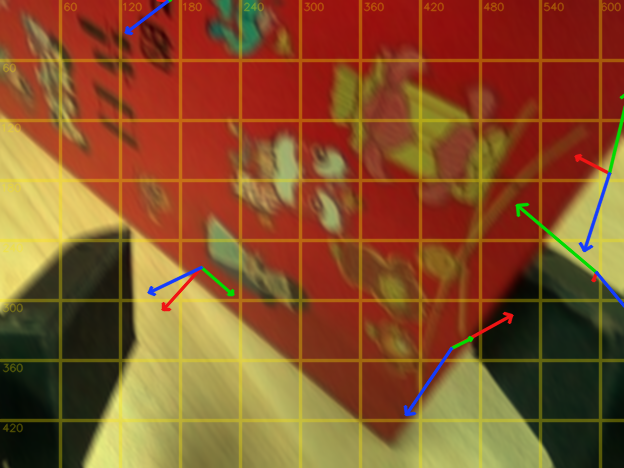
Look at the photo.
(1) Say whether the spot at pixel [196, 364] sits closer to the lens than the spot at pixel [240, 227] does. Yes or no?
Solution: no
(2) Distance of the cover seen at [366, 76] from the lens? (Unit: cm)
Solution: 6.3 cm
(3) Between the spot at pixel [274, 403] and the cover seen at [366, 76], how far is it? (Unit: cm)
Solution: 8.9 cm
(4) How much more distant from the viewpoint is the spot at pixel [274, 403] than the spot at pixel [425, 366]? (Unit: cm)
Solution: 4.2 cm
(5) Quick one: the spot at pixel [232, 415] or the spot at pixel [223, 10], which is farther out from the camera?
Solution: the spot at pixel [232, 415]
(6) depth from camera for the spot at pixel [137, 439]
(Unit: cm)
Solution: 11.9 cm
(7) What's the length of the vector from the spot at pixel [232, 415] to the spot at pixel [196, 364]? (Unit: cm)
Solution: 1.6 cm
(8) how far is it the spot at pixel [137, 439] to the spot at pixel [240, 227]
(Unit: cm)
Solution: 6.0 cm
